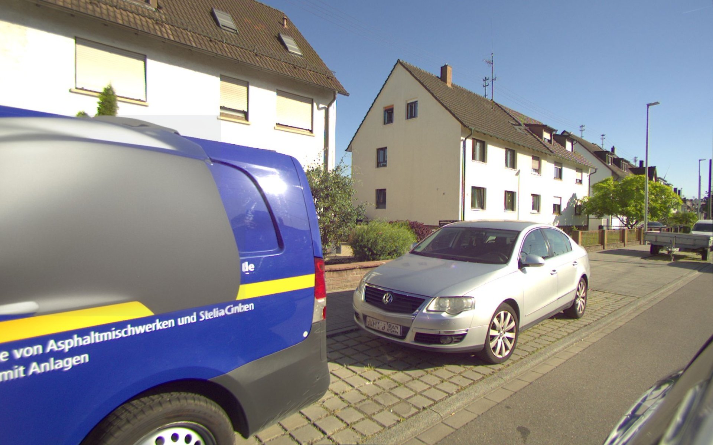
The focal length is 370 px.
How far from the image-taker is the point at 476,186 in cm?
2162

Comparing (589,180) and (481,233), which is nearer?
(481,233)

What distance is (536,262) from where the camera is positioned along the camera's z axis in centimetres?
426

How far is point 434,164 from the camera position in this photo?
70.7 ft

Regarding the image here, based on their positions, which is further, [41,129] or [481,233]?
[481,233]

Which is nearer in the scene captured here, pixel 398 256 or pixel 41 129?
pixel 41 129

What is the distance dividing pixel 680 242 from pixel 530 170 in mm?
11382

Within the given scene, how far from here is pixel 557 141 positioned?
102ft

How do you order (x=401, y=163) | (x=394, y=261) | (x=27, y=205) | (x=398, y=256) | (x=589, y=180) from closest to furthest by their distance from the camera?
(x=27, y=205), (x=394, y=261), (x=398, y=256), (x=401, y=163), (x=589, y=180)

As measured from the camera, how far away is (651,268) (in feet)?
37.3

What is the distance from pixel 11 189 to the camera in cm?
134

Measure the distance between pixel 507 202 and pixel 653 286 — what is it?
16.5 m

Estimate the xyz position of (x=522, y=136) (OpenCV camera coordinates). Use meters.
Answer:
(11.58, -5.34, 24.96)

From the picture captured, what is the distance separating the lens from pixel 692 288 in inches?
329

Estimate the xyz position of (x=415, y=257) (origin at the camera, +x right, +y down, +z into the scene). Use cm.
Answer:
(82, 48, 476)

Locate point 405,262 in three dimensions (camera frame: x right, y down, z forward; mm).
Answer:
(659, 527, 4528)

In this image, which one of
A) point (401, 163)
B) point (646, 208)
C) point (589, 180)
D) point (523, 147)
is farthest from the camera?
point (589, 180)

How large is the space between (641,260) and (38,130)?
55.7ft

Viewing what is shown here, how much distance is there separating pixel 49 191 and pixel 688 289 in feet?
36.8

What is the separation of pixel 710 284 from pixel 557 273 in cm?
739

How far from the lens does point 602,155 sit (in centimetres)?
4025

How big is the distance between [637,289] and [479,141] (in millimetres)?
14901

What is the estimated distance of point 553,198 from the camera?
28.7 metres
